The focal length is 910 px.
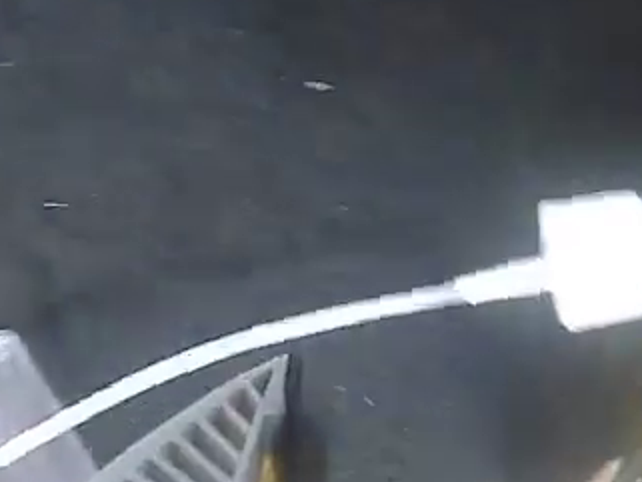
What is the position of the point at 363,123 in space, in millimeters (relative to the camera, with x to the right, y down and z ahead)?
(8, -24, 183)

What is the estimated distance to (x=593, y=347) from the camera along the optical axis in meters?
0.184

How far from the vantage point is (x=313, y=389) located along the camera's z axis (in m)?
0.201

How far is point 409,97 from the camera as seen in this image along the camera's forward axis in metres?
0.180

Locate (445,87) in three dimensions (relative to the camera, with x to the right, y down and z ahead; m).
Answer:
(0.024, -0.030, 0.178)

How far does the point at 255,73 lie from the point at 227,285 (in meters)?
0.046

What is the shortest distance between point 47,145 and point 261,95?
0.049m

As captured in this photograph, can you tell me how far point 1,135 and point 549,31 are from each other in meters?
0.118

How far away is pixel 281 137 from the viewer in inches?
7.40

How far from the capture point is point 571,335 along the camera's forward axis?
0.185 metres

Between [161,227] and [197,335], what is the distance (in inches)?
0.99

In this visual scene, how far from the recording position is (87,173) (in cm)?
20.0

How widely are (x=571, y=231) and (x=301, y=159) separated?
0.186 feet

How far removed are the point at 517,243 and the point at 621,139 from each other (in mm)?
29

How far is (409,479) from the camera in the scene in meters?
0.201

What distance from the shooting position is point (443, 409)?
0.195 m

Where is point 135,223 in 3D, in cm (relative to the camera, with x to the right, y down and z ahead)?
(-4.0, -0.4, 20.0)

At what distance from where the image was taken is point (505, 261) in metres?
0.183
